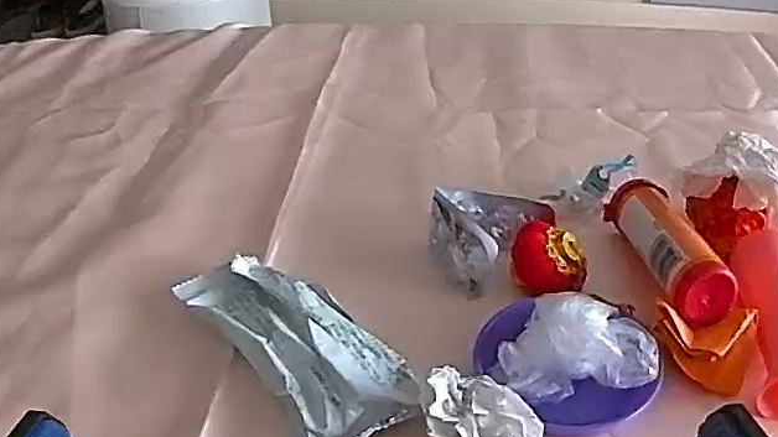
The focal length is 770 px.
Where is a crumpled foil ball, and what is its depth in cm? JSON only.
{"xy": [481, 435], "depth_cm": 26.0}
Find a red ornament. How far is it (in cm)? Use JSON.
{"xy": [549, 255], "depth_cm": 33.6}
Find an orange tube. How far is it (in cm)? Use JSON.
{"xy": [668, 244], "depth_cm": 32.0}
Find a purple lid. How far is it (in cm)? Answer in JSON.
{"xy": [603, 394], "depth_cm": 28.3}
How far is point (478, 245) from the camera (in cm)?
34.9
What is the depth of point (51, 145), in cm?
49.3
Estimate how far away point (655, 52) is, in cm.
57.9
